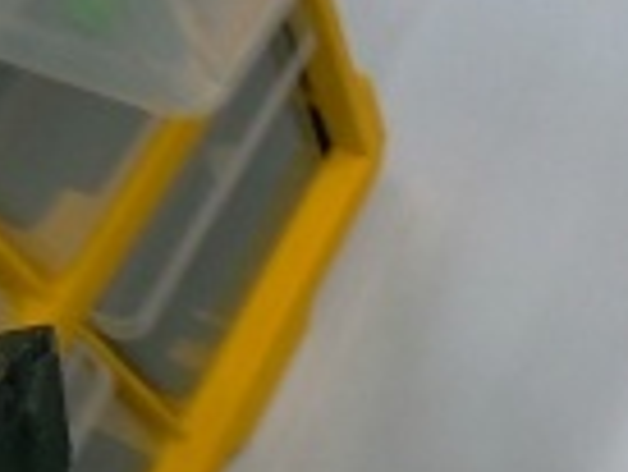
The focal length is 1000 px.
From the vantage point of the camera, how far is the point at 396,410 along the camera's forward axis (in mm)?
345

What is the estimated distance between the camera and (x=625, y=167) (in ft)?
1.23

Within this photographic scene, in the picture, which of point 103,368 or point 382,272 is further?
point 382,272

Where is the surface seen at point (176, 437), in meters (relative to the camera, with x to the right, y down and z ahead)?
(-0.044, 0.066, 0.327)

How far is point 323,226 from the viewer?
363 mm

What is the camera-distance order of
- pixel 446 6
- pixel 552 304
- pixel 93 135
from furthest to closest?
pixel 446 6, pixel 552 304, pixel 93 135

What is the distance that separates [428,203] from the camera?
0.39 meters

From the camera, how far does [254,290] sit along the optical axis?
0.35m

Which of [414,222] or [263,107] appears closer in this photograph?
[263,107]

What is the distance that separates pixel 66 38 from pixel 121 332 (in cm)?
14.4

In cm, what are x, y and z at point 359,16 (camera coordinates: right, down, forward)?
(2.1, -9.4, 44.4)

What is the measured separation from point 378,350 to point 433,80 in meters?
0.12

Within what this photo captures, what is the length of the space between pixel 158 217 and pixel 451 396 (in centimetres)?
12.7

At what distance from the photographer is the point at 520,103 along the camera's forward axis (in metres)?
0.40

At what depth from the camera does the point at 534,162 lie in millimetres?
386

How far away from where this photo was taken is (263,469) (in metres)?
0.34

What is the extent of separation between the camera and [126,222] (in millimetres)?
268

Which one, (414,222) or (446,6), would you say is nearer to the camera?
(414,222)

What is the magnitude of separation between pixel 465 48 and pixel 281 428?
179mm

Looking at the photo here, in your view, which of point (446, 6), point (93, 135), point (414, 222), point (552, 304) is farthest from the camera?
point (446, 6)

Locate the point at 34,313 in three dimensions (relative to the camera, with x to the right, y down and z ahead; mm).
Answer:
(-67, 20, 251)
